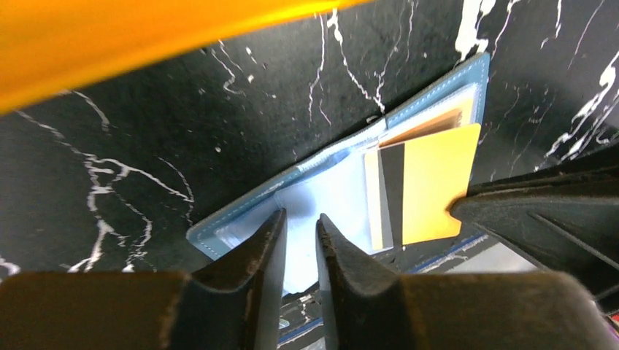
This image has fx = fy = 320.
In this photo, of the spot at pixel 498,232 and the spot at pixel 242,176, the one closer to the camera is the spot at pixel 242,176.
The spot at pixel 318,184 lies at roughly 0.149 meters from the camera.
By my estimate, the spot at pixel 368,212 is 0.175 meters from the camera.
The distance from the camera to the spot at pixel 237,49 is 0.095 meters.
